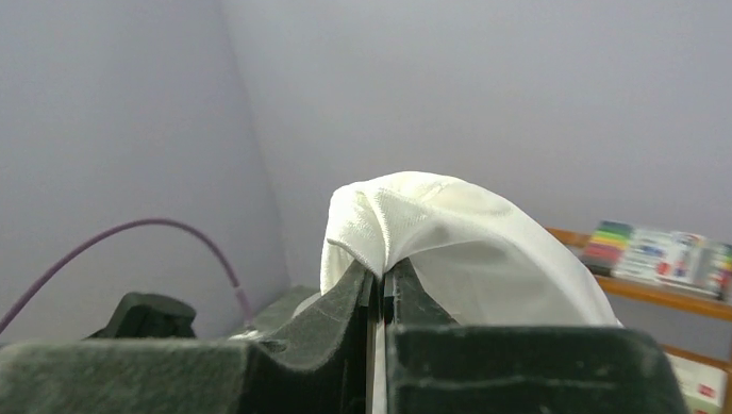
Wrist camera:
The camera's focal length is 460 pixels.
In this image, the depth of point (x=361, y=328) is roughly eighty-four millimetres.
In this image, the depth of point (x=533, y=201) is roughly seven hundred thirteen millimetres.
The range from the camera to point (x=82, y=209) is seven hundred eighty-seven millimetres.
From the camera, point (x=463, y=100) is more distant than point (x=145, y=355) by six hundred eighty-seven millimetres.
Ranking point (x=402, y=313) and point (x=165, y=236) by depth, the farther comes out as point (x=165, y=236).
